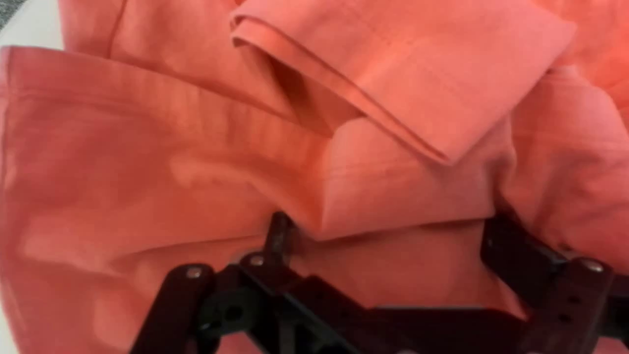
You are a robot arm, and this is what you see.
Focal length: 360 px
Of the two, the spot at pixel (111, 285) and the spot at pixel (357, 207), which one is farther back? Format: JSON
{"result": "spot at pixel (111, 285)"}
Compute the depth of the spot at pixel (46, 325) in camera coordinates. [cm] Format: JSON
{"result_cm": 15.4}
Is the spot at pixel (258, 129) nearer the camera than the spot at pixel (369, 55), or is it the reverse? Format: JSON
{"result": "spot at pixel (369, 55)"}
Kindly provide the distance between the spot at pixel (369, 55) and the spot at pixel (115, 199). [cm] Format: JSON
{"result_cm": 11.8}
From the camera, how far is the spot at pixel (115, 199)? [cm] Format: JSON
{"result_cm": 15.2}
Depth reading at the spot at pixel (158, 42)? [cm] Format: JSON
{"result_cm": 14.7}
